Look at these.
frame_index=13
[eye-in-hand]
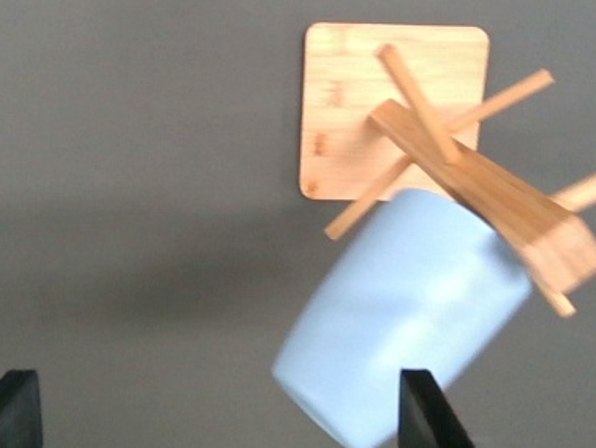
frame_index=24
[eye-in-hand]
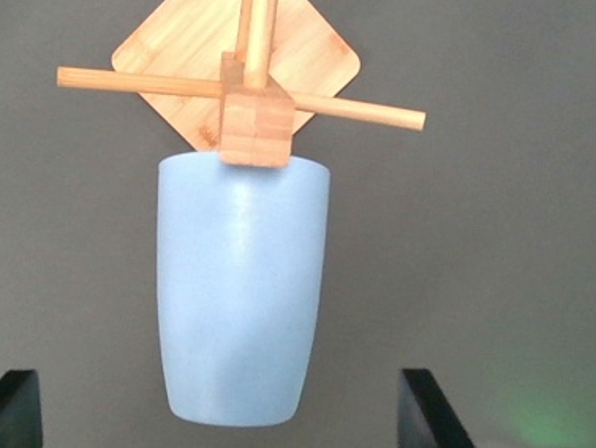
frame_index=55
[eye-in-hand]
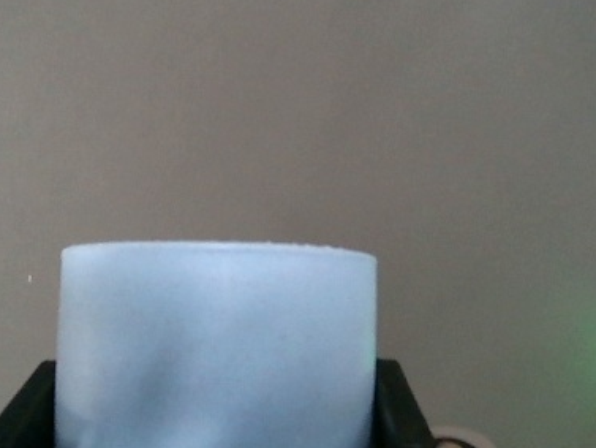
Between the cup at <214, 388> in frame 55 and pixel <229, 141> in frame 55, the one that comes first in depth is the cup at <214, 388> in frame 55.
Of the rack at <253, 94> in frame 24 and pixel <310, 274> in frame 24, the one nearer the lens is the rack at <253, 94> in frame 24.
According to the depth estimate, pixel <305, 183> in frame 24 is 25 cm from the camera.
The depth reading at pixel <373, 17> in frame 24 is 54 cm.
